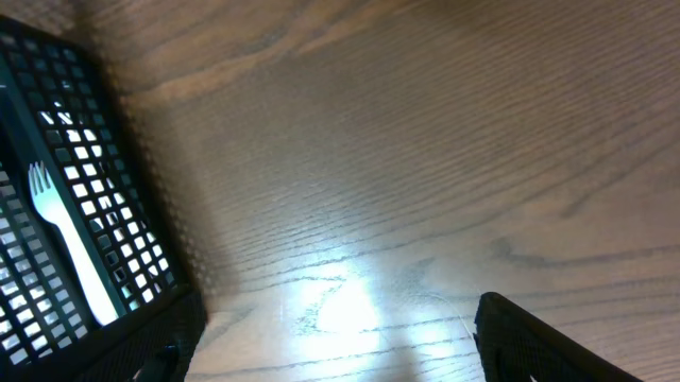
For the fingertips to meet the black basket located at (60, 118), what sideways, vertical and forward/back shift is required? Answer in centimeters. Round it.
I can touch the black basket located at (60, 118) with my fingertips by moving 18 centimetres to the left, 2 centimetres up and 15 centimetres forward.
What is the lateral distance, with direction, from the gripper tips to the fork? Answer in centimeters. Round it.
Taken left-right from the claw, the fork is located 24 centimetres to the left.
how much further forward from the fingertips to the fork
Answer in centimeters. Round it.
The fork lies ahead of the gripper tips, along the gripper axis, by 18 centimetres.
